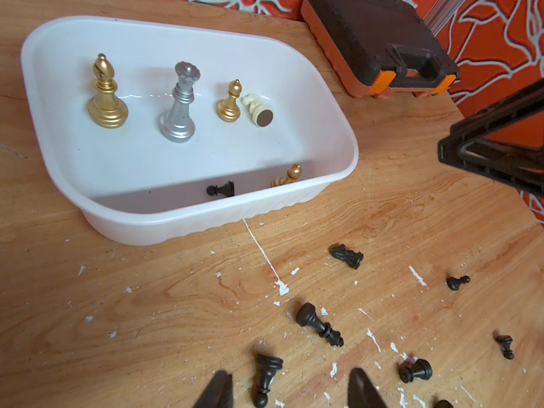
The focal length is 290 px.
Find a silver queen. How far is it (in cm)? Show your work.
Pixel: (179, 104)
Endpoints: (175, 142), (182, 61)
Apparent size = sqrt((182 - 175)^2 + (142 - 61)^2) = 81 px
Real size: about 6.6 cm
Distance = focal length * real size / apparent size = 290 * 6.6 / 81 = 23.6 cm
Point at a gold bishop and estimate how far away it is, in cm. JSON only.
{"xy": [105, 93], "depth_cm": 22.7}
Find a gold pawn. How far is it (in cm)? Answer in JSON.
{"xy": [229, 102], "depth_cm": 29.3}
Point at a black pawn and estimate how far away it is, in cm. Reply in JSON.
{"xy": [267, 378], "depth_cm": 20.5}
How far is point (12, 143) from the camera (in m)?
0.21
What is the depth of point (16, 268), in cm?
18.2
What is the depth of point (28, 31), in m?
0.26
